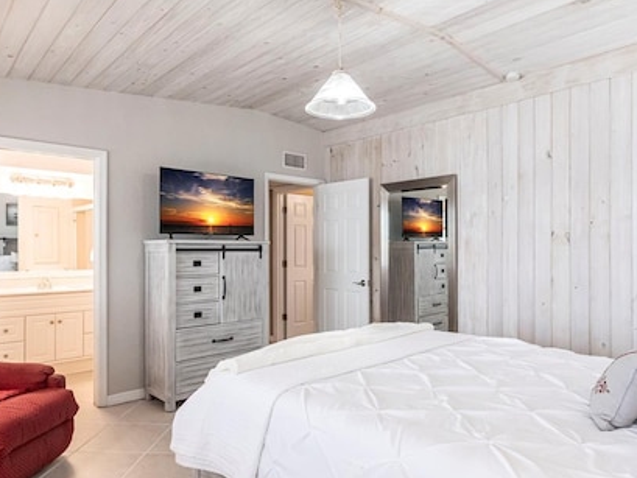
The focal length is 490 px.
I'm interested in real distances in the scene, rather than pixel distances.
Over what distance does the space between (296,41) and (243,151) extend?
1.88m

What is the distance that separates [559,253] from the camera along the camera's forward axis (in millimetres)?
3568

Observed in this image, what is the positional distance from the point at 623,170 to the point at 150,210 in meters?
3.68

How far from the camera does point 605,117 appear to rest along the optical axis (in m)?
3.35

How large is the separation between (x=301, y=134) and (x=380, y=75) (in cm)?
168

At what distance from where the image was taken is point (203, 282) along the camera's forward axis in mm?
4104

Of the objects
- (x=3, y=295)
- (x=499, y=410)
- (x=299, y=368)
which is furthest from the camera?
(x=3, y=295)

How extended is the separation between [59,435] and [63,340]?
92.3 inches

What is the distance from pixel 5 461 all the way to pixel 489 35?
362 centimetres

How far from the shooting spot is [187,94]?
170 inches

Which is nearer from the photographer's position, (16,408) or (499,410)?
(499,410)

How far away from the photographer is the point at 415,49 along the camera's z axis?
3276 millimetres

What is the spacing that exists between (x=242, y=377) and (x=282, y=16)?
1.97 metres

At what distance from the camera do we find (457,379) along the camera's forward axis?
1.99 meters

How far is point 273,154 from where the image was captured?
506 cm

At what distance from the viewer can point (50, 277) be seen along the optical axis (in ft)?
17.2

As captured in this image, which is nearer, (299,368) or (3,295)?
(299,368)

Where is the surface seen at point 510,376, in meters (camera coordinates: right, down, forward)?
(0.80, 0.57, 2.02)

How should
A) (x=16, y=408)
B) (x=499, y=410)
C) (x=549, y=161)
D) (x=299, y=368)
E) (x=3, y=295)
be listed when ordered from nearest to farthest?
(x=499, y=410)
(x=299, y=368)
(x=16, y=408)
(x=549, y=161)
(x=3, y=295)

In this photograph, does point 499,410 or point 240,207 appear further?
point 240,207

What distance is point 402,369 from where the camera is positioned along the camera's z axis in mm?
2128

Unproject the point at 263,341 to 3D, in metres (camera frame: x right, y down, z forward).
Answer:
(-0.49, 0.94, 4.46)

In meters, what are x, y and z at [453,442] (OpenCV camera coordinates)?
(0.37, 0.55, 1.32)
